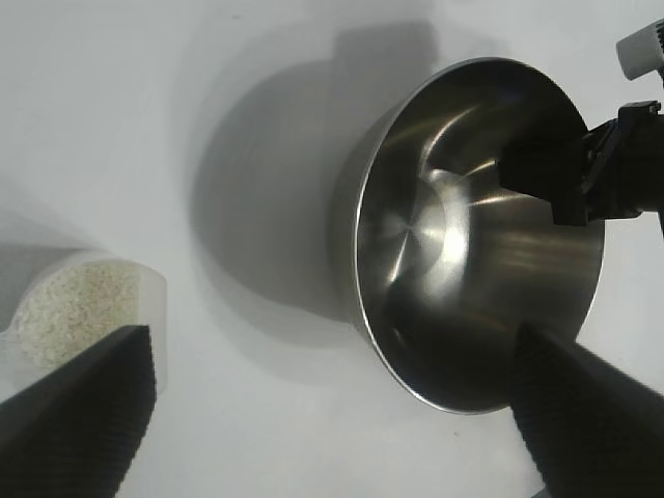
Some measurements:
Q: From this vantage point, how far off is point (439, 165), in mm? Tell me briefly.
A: Looking through the camera, point (439, 165) is about 387 millimetres away.
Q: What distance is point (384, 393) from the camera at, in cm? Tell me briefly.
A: Point (384, 393) is at a depth of 40.9 centimetres.
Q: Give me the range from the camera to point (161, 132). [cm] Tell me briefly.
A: From the lens, point (161, 132) is about 31.6 centimetres away.
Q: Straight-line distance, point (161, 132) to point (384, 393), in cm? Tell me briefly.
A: The estimated distance from point (384, 393) to point (161, 132) is 24.6 centimetres.
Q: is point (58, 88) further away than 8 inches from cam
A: yes
